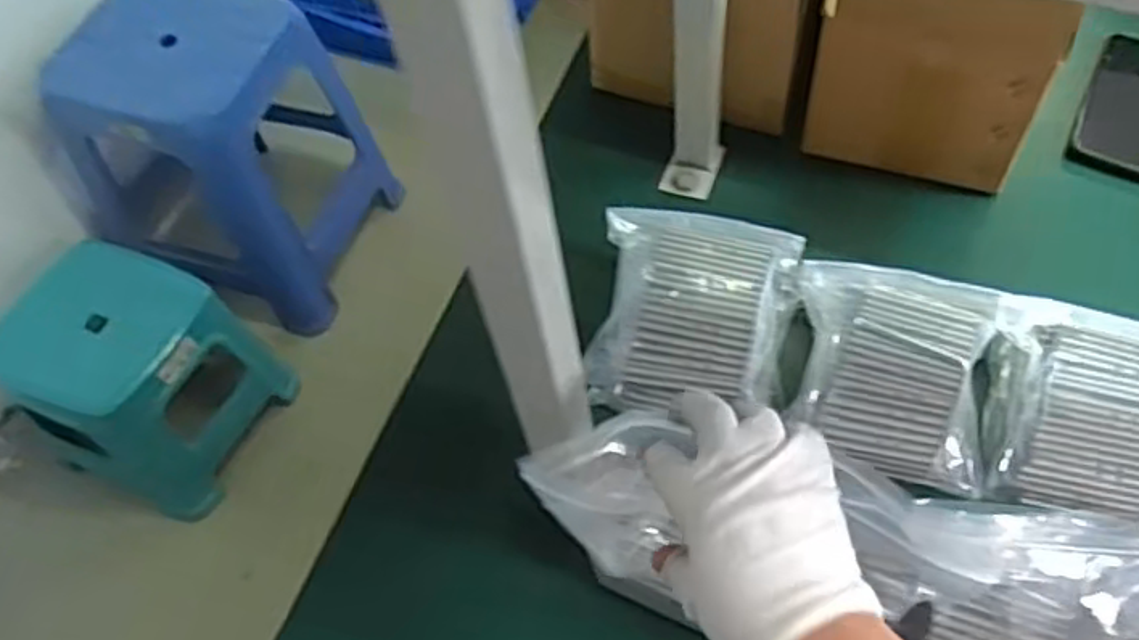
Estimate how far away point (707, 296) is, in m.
0.645
